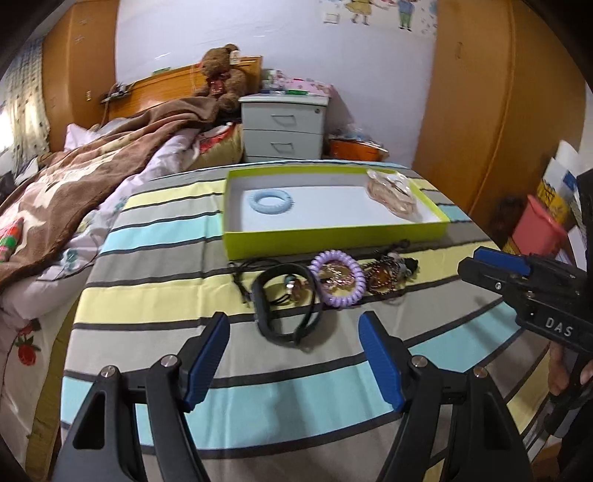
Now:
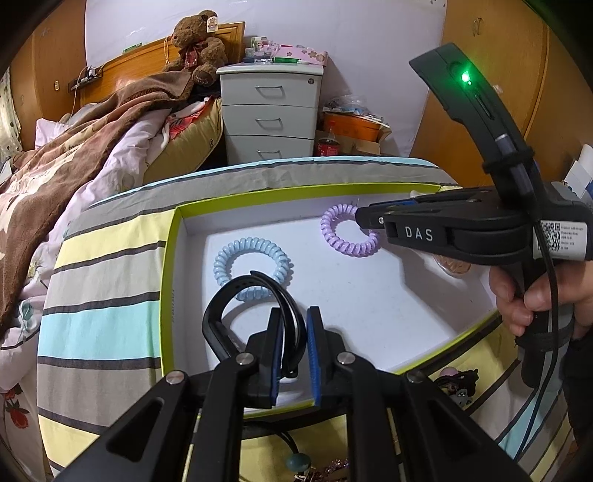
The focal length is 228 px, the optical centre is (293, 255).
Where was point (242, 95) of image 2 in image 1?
[260, 121]
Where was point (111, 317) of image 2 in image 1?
[177, 224]
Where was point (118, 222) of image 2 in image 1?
[178, 186]
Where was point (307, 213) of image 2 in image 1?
[304, 182]
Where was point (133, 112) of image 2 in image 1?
[171, 127]
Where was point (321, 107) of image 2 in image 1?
[327, 134]
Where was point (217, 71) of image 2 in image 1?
[239, 100]
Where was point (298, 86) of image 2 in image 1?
[307, 116]
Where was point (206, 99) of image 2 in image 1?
[229, 124]
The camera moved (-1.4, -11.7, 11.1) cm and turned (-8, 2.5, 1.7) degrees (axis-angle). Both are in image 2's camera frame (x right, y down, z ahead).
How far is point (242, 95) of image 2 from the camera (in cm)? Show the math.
Match in image 1: (260, 121)
Lens distortion: too large to triangulate
Depth by eye ≈ 70.6 cm
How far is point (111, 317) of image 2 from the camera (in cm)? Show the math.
Match in image 1: (177, 224)
Lens distortion: too large to triangulate
Depth by eye ≈ 13.2 cm
